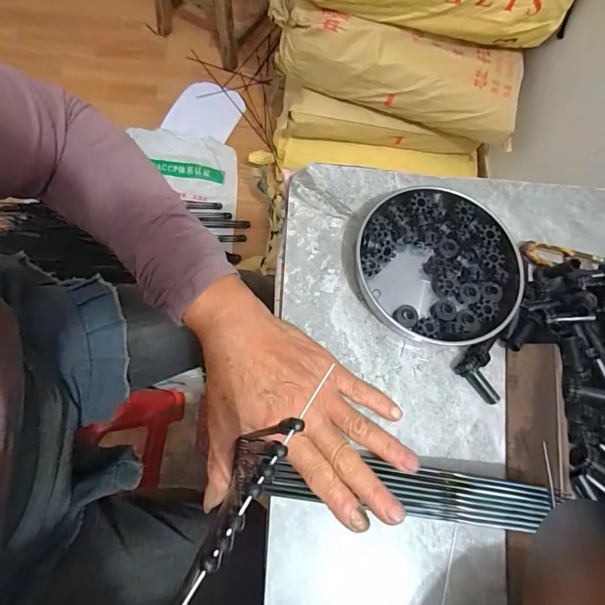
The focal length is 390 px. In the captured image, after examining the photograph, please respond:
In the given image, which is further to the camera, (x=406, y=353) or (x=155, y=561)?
(x=155, y=561)

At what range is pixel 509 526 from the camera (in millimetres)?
271

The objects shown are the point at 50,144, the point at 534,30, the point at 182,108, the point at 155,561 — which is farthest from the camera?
the point at 182,108

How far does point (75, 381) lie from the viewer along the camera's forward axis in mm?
465

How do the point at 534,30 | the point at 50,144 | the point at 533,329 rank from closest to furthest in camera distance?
1. the point at 50,144
2. the point at 533,329
3. the point at 534,30

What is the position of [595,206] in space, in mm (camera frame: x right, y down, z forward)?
(296, -98, 392)

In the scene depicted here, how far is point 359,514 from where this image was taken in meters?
0.268

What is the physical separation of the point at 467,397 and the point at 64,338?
1.405 ft

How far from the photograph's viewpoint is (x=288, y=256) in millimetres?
348

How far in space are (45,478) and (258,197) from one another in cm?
104.3

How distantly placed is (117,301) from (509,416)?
0.427 metres

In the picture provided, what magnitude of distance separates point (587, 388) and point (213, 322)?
0.285 m

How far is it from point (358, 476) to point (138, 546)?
313 millimetres

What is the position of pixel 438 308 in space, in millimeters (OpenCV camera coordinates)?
(114, 4, 332)

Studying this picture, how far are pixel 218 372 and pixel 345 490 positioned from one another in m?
0.117

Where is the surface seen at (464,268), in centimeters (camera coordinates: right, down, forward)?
(14.1, -3.0, 34.1)

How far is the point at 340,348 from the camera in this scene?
323 mm

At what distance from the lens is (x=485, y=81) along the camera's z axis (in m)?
0.937

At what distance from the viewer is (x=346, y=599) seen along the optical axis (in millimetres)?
271

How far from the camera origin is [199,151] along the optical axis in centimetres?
129.1

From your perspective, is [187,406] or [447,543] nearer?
[447,543]

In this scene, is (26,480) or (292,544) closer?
(292,544)

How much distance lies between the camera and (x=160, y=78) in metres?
1.449
